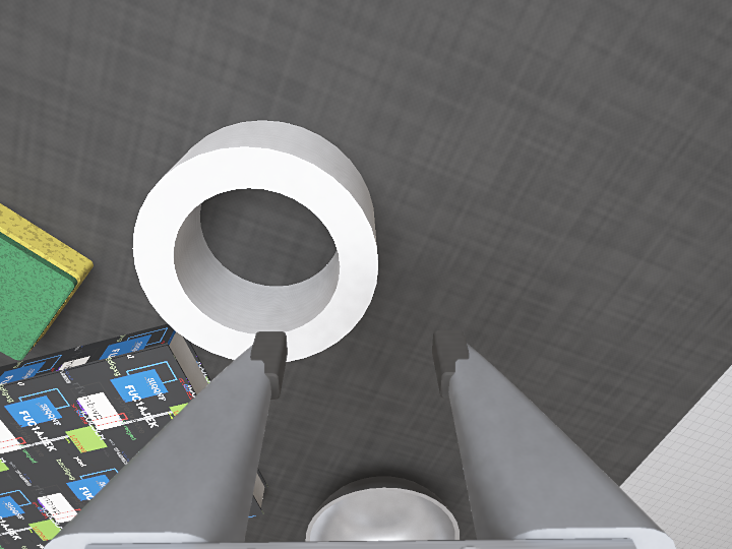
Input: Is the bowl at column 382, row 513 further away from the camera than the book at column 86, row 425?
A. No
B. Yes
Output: B
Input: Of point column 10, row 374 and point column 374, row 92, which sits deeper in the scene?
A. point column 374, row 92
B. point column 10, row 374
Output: B
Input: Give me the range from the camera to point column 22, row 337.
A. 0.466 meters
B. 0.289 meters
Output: B
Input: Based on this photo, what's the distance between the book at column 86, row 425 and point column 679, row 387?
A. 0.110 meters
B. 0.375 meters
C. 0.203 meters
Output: B
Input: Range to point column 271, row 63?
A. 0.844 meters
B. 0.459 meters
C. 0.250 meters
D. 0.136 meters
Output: C
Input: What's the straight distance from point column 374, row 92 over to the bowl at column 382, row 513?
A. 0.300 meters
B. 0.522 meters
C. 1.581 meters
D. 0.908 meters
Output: A
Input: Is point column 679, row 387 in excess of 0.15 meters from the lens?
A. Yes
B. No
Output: A
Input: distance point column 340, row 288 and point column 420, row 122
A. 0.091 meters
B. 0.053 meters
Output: A
